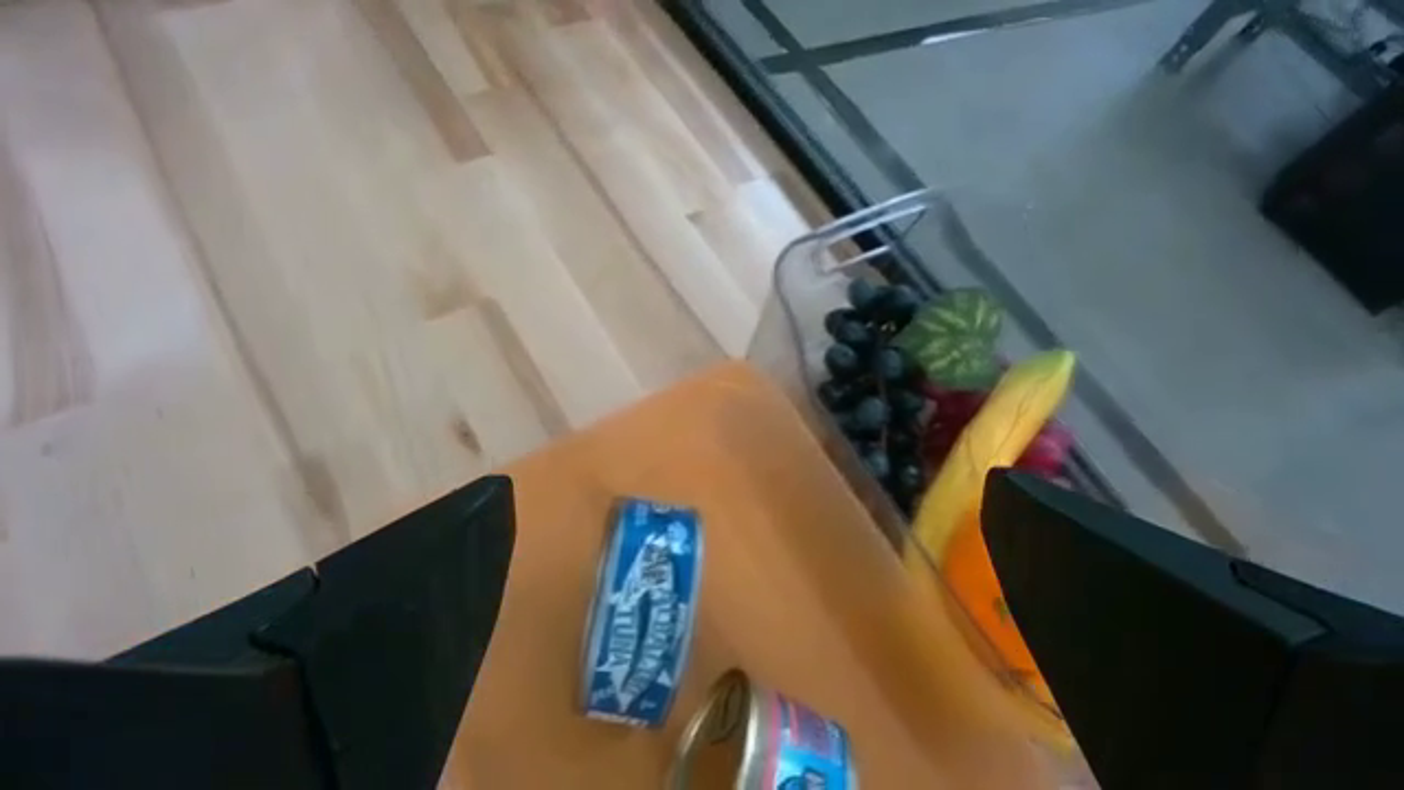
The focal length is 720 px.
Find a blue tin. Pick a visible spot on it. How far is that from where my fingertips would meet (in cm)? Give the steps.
Where the fingertips would meet: at (767, 509), depth ≈ 10.9 cm
Blue tin: at (650, 562), depth ≈ 24.8 cm
Ahead = object depth - fingertip depth = 24.8 - 10.9 = 13.9 cm
Right of the fingertips ≈ -2.7 cm
Down from the fingertips ≈ 4.2 cm
Total distance = sqrt(ahead^2 + right^2 + down^2) = sqrt(13.9^2 + (-2.7)^2 + 4.2^2) = 14.8 cm
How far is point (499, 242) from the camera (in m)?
0.402
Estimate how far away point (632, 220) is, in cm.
43.4
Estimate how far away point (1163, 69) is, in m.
2.529
